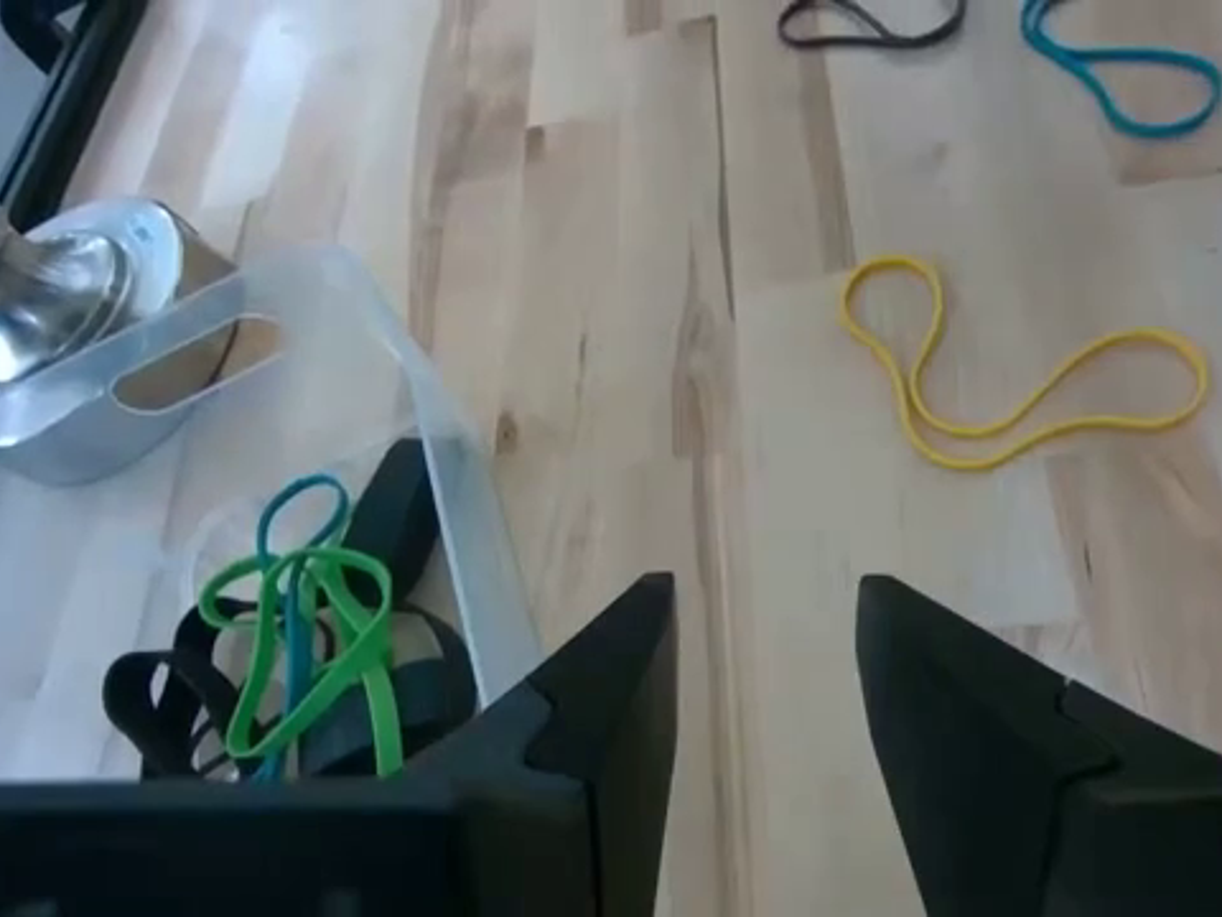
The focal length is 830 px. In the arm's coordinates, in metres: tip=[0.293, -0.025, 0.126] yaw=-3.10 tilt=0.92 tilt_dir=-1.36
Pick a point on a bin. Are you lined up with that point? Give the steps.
Bin: pixel (423, 485)
Going straight down, the gripper lands at: (845, 787)
Gap right in the picture ≈ -0.125 m
Gap up in the picture ≈ 0.095 m
Picture right, in the arm's axes = (cos(yaw), sin(yaw)) = (cos(-3.10), sin(-3.10)) = (-0.999, -0.042)
Picture up, in the arm's axes = (-sin(yaw), cos(yaw)) = (0.042, -0.999)
Move = gap right × picture right + gap up × picture up = -0.125 × (-0.999, -0.042) + 0.095 × (0.042, -0.999) = (0.129, -0.090) m
Goal = tip + move = (0.293, -0.025) + (0.129, -0.090) = (0.422, -0.115) m
Length of the move = √(0.129² + (-0.090)²) = 0.157 m
Lined up (within 0.02 m)? 0.157 ≥ 0.02, so no
